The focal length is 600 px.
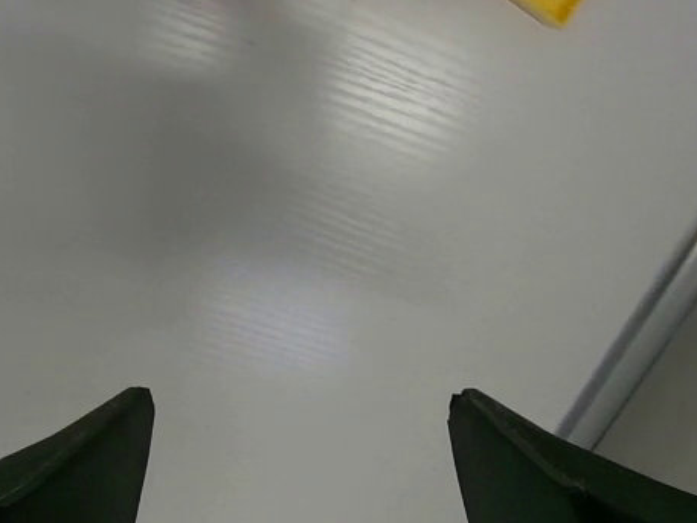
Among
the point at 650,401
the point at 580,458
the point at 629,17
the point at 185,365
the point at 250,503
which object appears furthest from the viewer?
the point at 650,401

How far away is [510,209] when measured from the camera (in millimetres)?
283

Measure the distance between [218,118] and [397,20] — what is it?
0.263 feet

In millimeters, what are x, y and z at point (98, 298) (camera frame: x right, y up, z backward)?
(-115, -17, -267)

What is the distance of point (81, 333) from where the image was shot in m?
0.273

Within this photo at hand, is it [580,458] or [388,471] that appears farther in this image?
[388,471]

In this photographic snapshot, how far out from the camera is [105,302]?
269mm

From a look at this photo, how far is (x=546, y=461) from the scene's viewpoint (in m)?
0.095

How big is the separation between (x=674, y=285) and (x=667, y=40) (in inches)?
4.82

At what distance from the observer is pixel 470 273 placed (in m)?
0.293

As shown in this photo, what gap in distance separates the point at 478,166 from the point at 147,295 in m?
0.160

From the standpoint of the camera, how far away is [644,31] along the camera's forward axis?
26.1cm

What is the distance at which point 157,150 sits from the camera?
0.811ft

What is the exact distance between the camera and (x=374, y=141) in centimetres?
26.1

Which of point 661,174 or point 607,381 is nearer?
point 661,174

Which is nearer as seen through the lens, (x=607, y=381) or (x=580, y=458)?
(x=580, y=458)

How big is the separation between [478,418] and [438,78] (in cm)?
17.0

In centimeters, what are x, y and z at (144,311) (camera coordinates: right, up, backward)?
(-9.5, -2.3, -27.4)

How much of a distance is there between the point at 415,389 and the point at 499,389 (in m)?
0.047

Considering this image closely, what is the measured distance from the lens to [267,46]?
240mm

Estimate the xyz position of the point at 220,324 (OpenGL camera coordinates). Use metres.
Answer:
(-0.061, -0.030, -0.282)

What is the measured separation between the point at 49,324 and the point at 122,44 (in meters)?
0.129

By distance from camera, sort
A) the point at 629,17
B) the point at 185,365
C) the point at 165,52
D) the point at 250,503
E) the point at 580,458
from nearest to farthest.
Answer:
the point at 580,458 → the point at 165,52 → the point at 629,17 → the point at 185,365 → the point at 250,503
